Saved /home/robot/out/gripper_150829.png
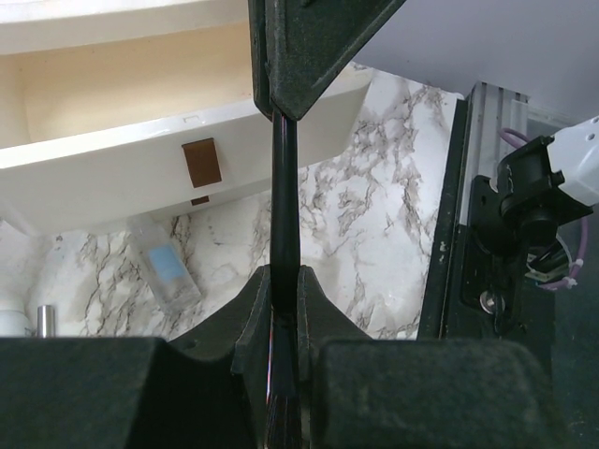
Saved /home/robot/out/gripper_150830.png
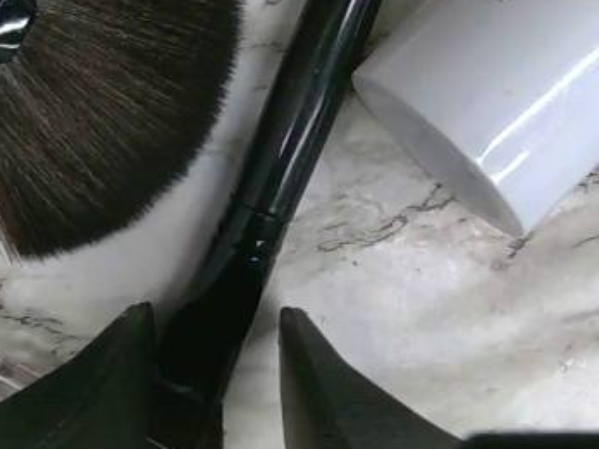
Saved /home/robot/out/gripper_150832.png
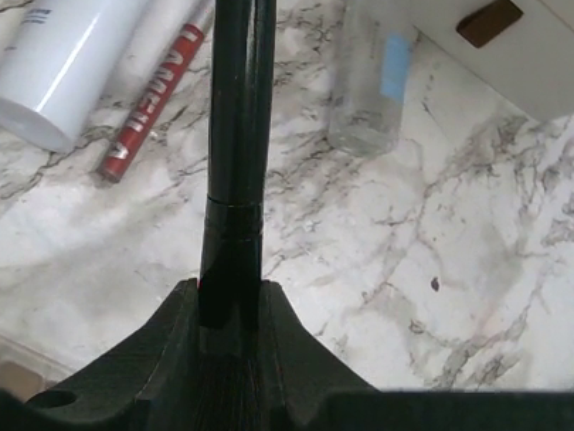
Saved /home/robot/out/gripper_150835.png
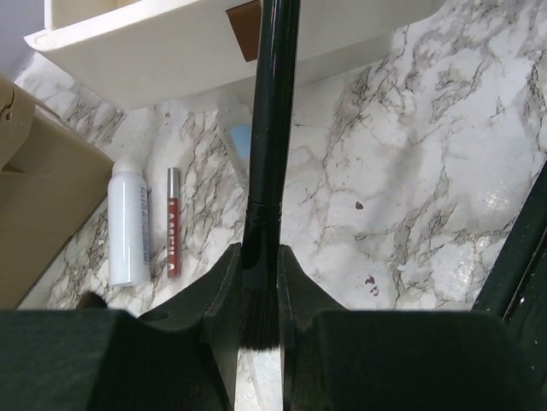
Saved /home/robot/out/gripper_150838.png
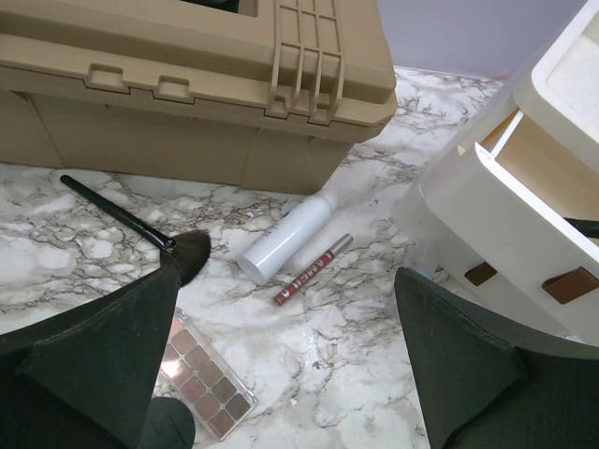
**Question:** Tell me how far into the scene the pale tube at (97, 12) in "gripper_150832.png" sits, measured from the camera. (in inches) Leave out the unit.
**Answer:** 9.3

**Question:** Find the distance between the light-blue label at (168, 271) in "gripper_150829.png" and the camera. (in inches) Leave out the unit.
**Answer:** 14.6

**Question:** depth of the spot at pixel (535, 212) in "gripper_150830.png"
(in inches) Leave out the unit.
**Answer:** 4.7

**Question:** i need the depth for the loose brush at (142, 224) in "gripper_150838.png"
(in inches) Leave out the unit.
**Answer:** 16.1

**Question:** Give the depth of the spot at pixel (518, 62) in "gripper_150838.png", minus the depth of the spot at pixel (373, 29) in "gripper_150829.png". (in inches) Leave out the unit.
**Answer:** 24.6

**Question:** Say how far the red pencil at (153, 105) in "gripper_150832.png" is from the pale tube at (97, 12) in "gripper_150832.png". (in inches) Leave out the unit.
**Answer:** 2.2

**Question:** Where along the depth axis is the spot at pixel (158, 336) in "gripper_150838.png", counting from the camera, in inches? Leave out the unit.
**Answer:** 5.1

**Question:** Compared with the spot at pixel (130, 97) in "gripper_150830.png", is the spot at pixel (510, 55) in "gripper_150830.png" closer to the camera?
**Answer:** yes

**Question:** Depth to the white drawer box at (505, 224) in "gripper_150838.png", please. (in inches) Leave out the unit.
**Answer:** 11.9

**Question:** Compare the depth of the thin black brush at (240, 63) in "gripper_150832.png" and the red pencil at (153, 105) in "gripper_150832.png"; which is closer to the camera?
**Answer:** thin black brush

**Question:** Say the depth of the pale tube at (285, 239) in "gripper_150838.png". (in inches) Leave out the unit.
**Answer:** 16.4

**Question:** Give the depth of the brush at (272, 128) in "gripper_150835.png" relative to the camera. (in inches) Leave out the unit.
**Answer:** 4.8

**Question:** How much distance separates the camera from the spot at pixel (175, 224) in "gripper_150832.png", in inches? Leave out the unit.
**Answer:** 11.2

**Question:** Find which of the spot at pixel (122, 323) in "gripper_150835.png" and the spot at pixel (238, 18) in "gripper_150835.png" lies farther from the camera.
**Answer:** spot at pixel (238, 18) in "gripper_150835.png"

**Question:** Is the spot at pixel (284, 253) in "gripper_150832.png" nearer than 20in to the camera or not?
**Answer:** yes

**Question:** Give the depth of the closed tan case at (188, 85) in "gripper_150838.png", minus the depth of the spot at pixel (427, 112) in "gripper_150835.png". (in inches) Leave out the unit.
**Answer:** -3.0

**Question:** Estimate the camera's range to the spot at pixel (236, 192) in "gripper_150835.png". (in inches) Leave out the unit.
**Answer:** 15.7

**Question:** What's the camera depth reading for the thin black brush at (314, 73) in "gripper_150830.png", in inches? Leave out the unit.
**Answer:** 5.1

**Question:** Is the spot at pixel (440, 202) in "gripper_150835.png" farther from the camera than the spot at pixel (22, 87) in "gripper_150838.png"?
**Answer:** yes

